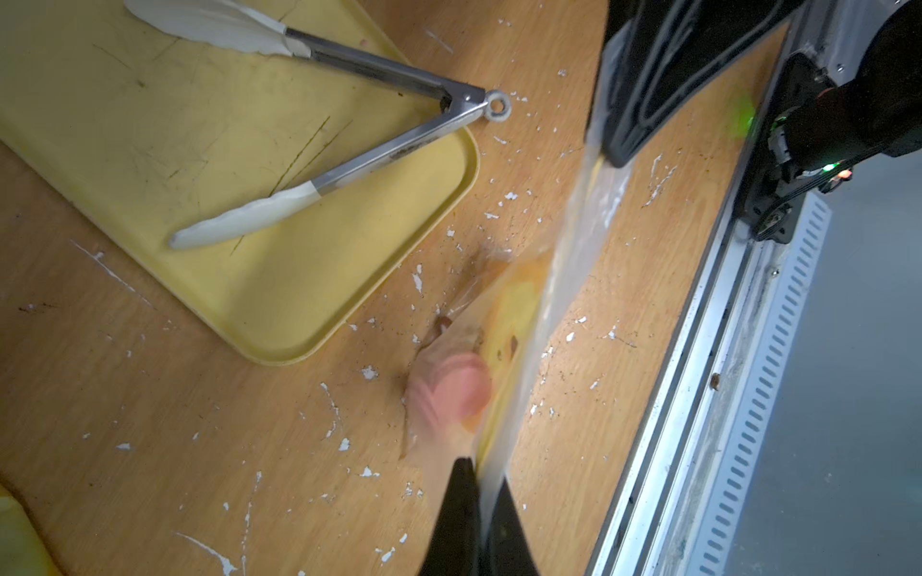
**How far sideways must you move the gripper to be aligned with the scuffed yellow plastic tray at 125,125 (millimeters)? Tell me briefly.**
About 226 mm to the left, I think.

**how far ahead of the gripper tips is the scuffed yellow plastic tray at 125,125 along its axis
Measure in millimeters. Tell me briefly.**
172 mm.

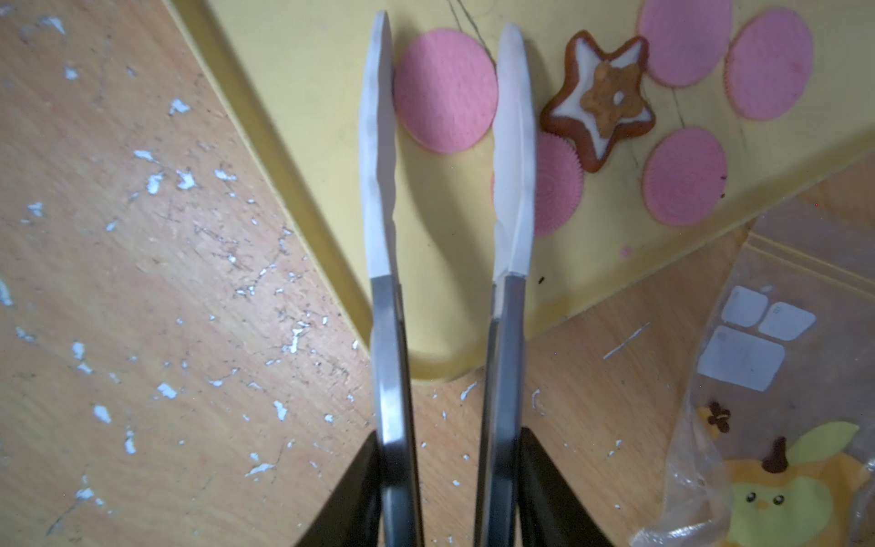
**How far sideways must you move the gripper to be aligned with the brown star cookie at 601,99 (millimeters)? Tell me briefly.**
About 62 mm to the right, I think.

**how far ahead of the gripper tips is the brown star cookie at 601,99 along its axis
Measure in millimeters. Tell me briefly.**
76 mm.

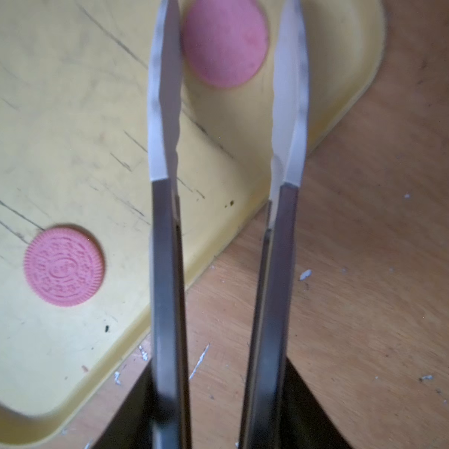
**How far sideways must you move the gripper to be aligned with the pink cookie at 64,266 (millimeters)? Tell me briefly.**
About 83 mm to the left, I think.

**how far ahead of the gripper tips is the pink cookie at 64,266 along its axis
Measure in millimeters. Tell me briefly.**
51 mm.

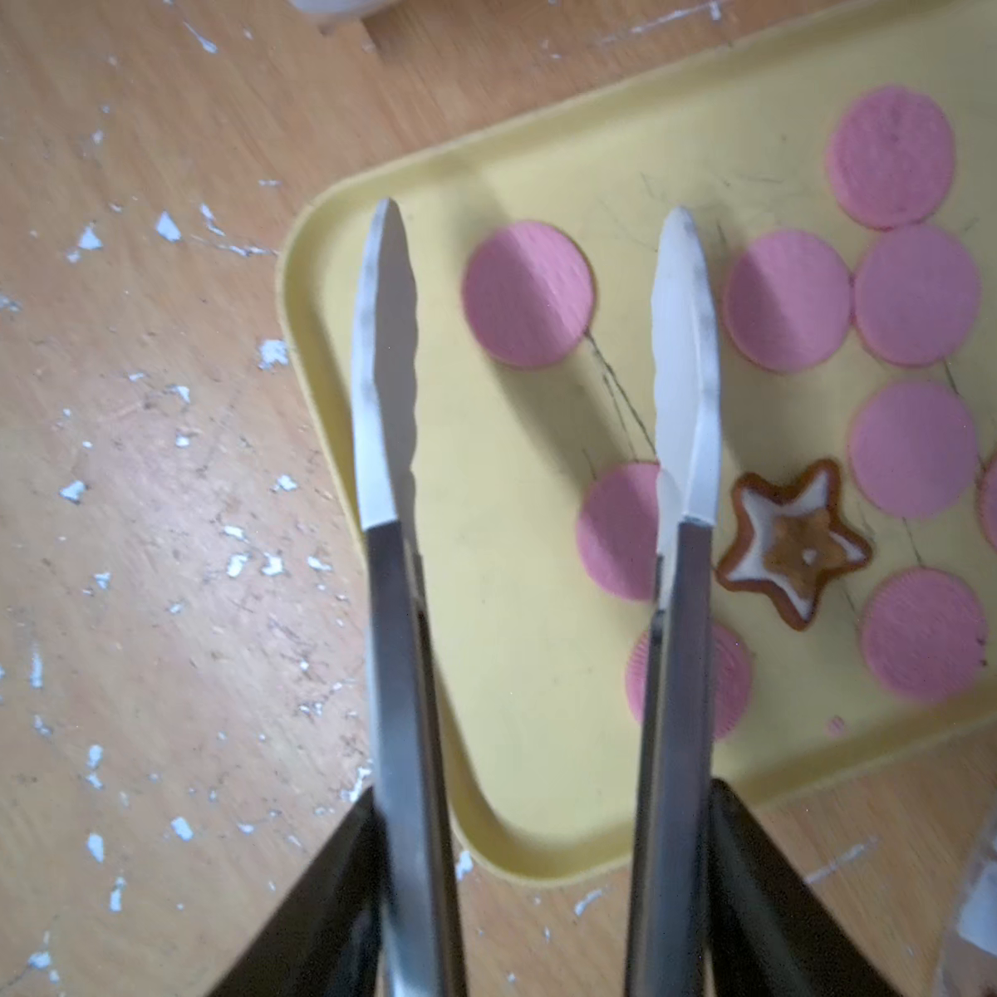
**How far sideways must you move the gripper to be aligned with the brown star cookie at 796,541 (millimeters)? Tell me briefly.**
About 82 mm to the right, I think.

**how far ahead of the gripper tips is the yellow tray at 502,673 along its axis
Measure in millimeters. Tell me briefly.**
81 mm.

